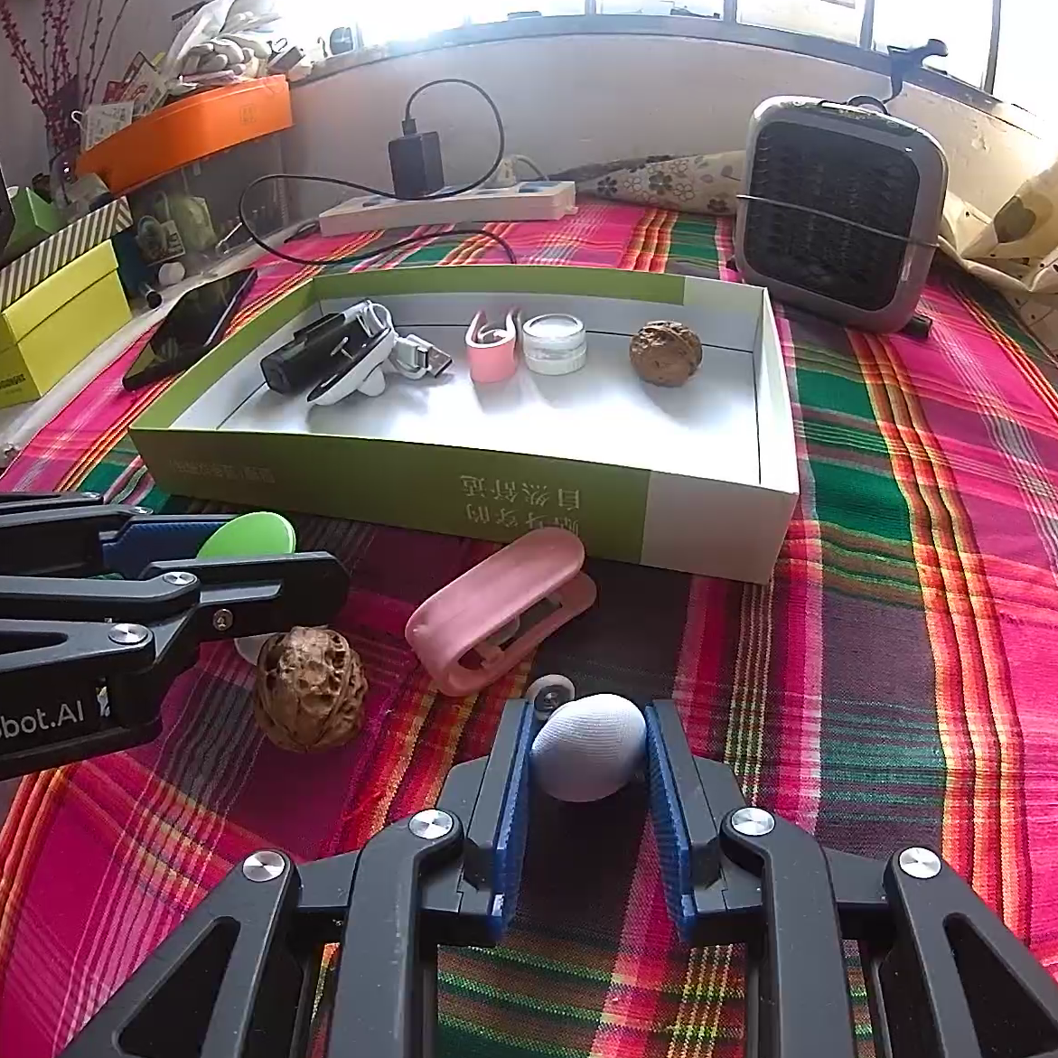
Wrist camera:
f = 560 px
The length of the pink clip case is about 5cm.
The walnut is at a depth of 11cm.
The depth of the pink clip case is 13cm.
